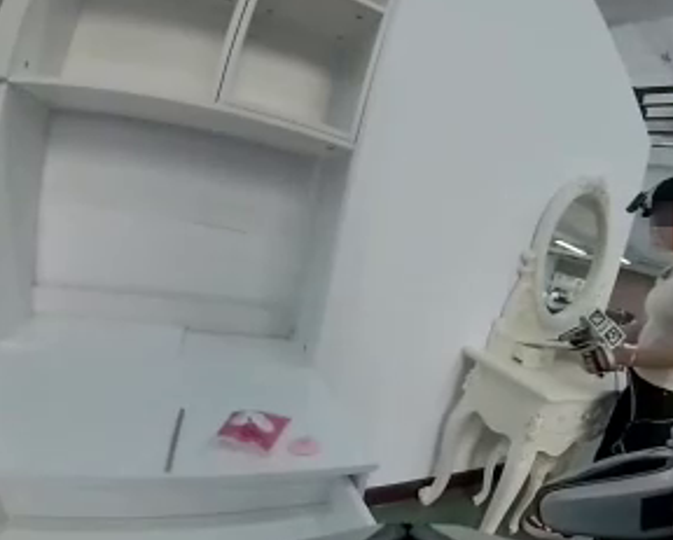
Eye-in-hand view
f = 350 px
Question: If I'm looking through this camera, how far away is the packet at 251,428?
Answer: 480 millimetres

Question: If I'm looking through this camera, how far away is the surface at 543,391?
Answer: 954 millimetres

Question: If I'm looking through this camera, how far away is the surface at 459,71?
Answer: 1095 millimetres

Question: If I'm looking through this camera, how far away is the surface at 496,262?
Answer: 1292 millimetres

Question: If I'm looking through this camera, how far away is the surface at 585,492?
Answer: 136 millimetres

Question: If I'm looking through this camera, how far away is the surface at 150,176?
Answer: 871 millimetres

